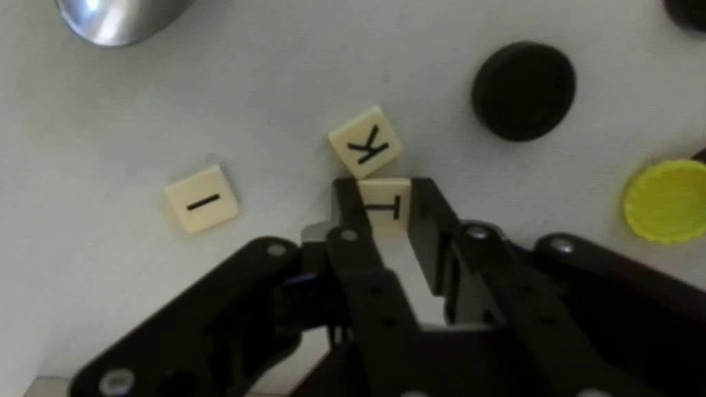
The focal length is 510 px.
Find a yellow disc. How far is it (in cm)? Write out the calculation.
Position in the image: (677, 200)
Endpoints: (667, 160), (684, 242)
Size in the image = √((684 - 667)² + (242 - 160)²) = 84 px
Actual size ≈ 3.1 cm
Depth = focal length × actual size / size in the image = 510 × 3.1 / 84 = 18.8 cm
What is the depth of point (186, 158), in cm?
16.0
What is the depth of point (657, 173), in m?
0.176
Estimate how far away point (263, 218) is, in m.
0.171
